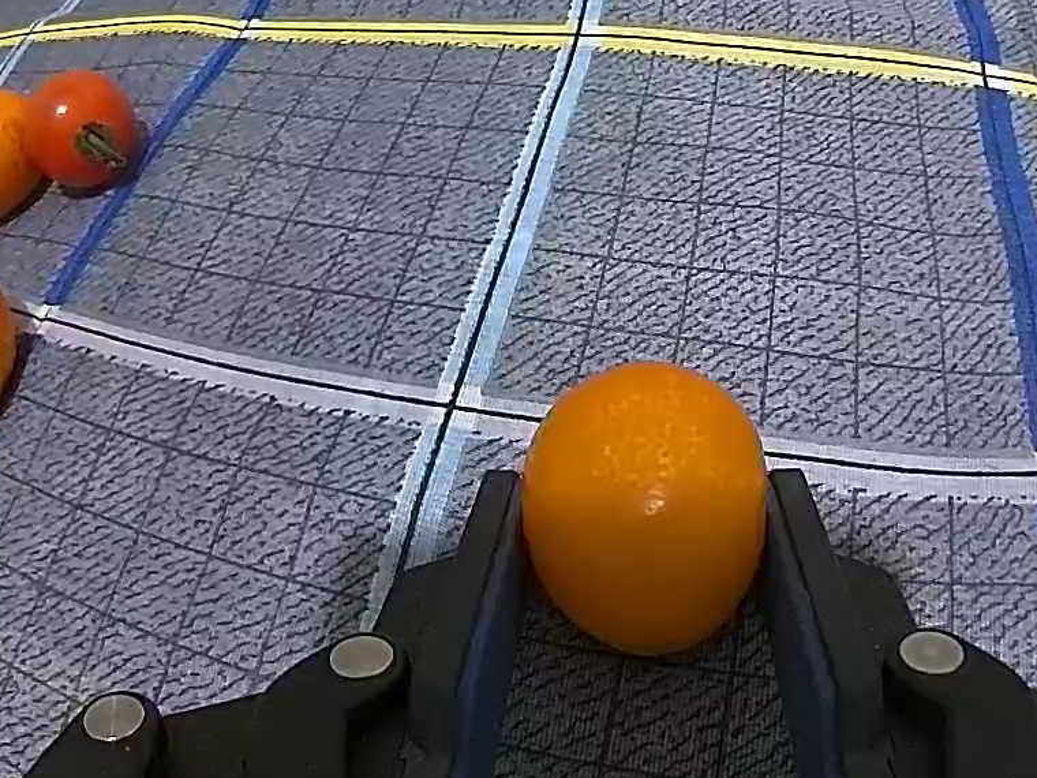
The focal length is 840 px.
At a 4.8 centimeters opening, is the orange at column 646, row 505 narrow enough for the gripper fingers? Yes or no? Yes.
To put the orange at column 646, row 505 where the red tomato at column 82, row 127 is, should it go right or left in the photo? left
To drag the red tomato at column 82, row 127 across to the orange at column 646, row 505, does it go up or down in the image? down
For the orange at column 646, row 505 to reach the red tomato at column 82, row 127, which depth direction relative to the camera is needed: farther or closer? farther
